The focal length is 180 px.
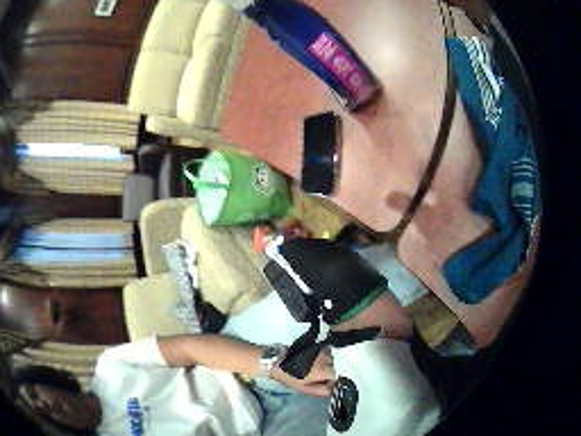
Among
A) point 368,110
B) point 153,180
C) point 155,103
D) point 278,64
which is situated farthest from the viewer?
point 153,180

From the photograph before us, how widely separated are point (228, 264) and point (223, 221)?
6.81 inches

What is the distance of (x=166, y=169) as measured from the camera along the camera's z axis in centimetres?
112.4

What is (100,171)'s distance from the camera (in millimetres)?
1687

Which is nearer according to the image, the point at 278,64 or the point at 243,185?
the point at 278,64

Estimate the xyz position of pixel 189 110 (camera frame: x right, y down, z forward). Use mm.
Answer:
(-559, -617, 769)

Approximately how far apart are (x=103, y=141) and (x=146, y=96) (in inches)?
70.64

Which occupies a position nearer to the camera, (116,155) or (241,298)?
(241,298)

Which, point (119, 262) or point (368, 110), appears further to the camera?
point (119, 262)

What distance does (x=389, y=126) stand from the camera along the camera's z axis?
239 millimetres

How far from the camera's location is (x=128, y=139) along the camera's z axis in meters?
1.710

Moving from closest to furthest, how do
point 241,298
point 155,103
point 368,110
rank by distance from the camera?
1. point 368,110
2. point 241,298
3. point 155,103

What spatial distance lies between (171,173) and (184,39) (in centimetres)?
109.0

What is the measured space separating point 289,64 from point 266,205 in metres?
0.538

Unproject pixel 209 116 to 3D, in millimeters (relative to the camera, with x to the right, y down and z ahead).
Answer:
(-436, -570, 811)

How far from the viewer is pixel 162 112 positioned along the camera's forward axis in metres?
0.939

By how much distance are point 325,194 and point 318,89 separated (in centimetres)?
21.1

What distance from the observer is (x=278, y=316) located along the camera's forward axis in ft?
1.144

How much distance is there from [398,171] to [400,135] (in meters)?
0.054

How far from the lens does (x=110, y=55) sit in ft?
2.717

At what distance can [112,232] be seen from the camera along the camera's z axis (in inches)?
87.63

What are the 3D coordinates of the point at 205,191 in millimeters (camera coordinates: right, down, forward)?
(-375, -110, 716)

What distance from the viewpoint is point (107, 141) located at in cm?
150.3
